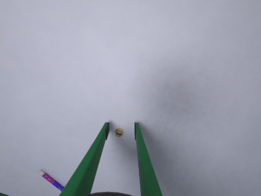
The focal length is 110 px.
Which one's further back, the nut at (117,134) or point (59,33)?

the nut at (117,134)

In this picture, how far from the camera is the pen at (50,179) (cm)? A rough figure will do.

23 cm

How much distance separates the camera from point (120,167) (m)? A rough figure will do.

0.22 m

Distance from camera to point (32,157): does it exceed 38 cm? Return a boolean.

false

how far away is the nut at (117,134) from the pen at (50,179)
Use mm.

179 mm

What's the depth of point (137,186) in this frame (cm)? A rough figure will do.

23 cm

